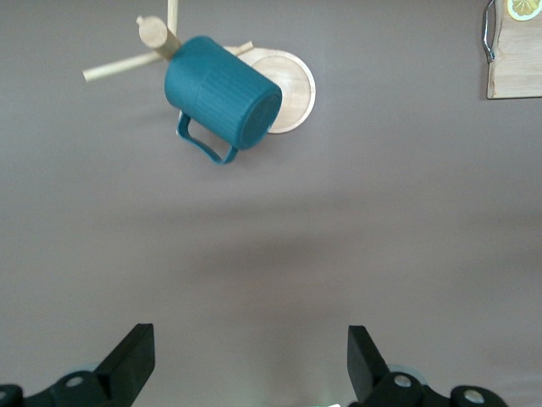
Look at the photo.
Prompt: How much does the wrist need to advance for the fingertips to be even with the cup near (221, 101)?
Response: Looks like 15.7 centimetres.

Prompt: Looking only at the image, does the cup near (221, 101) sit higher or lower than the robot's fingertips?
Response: The cup near (221, 101) is higher in the image.

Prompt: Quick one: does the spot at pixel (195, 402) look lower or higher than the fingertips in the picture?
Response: The spot at pixel (195, 402) is lower in the picture.

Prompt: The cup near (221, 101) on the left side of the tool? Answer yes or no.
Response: Yes

